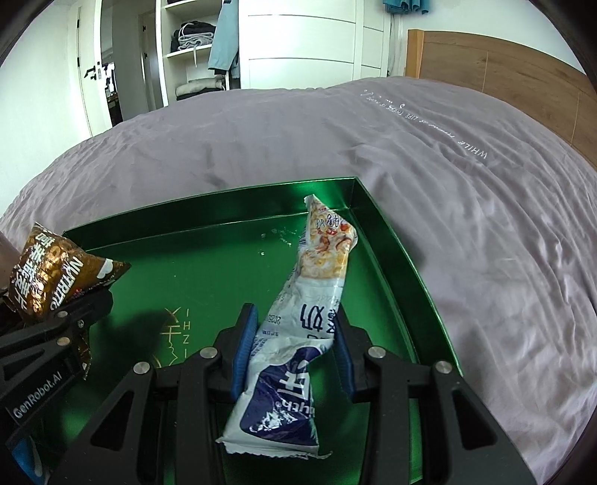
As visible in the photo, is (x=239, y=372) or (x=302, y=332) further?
(x=302, y=332)

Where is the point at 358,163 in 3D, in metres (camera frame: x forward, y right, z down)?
(0.216, 0.068, -0.088)

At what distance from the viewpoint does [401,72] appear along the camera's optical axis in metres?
0.998

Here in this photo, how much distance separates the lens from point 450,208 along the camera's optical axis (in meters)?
0.178

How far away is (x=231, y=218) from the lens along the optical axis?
181 millimetres

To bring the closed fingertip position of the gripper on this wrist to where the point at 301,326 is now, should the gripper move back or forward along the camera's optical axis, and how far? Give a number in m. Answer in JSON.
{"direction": "back", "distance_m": 0.035}

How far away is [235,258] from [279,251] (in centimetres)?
3.2

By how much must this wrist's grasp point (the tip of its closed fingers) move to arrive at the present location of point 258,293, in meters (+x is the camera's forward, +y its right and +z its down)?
(0.012, -0.022, -0.009)

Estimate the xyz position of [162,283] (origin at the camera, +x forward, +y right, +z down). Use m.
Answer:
(0.146, -0.093, 0.024)

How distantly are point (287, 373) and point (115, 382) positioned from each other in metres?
0.115

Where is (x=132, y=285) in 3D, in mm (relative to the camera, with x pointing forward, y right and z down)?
(144, -122, 28)

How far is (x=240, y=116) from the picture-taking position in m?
0.390

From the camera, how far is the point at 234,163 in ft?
0.763

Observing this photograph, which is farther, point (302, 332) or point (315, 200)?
point (315, 200)

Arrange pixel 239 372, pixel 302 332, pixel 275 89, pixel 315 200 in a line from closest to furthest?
pixel 239 372, pixel 302 332, pixel 315 200, pixel 275 89

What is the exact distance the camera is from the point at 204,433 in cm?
3.9

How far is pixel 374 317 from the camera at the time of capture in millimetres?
128

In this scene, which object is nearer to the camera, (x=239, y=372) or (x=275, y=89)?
(x=239, y=372)

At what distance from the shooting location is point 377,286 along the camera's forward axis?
0.140 m

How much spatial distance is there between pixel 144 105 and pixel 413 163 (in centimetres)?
342.3

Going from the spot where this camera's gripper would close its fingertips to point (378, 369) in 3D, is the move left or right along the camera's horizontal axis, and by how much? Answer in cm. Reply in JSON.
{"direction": "right", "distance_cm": 2.8}

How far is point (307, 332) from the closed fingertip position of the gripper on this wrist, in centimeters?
3.7

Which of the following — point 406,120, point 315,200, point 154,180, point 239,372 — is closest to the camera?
point 239,372

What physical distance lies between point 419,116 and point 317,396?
579mm

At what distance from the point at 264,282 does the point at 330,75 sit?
143.4cm

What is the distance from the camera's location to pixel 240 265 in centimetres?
15.6

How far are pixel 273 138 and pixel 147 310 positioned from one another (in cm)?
25.4
